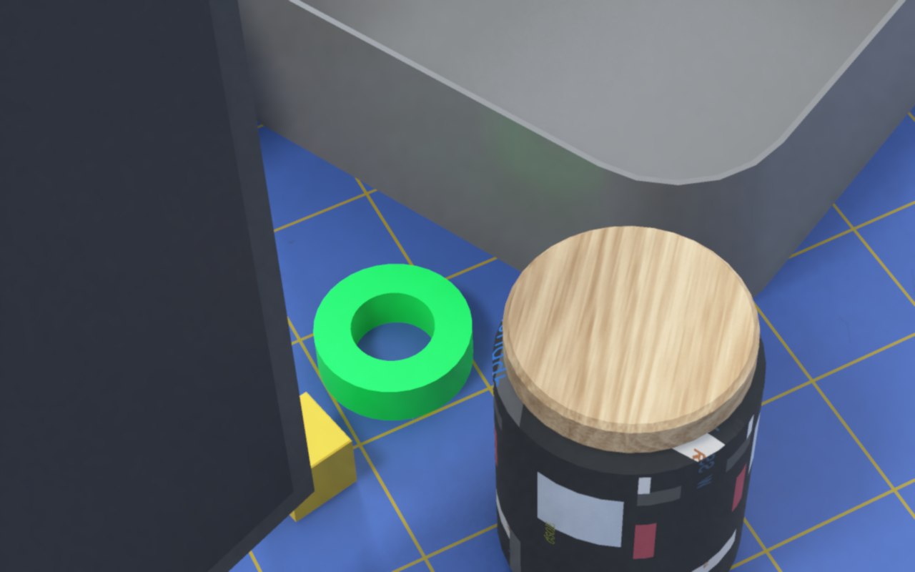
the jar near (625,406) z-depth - 63.6 centimeters
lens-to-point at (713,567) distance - 71.4 centimeters
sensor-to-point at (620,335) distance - 65.2 centimeters
